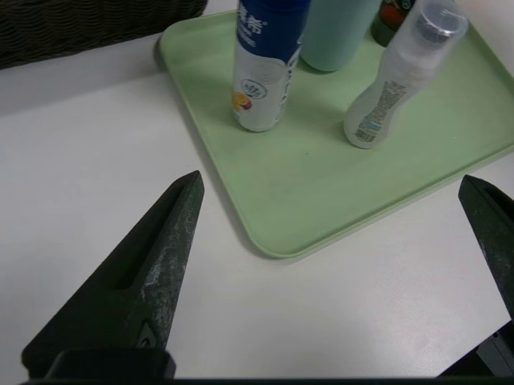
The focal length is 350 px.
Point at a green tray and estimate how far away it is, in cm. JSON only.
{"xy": [312, 186], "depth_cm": 32.8}
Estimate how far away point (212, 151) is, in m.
0.319
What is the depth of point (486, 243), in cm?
10.9
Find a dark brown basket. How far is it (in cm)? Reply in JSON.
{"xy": [17, 31], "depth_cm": 27.3}
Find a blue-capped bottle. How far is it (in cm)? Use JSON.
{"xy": [272, 19], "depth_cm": 21.5}
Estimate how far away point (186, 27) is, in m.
0.355
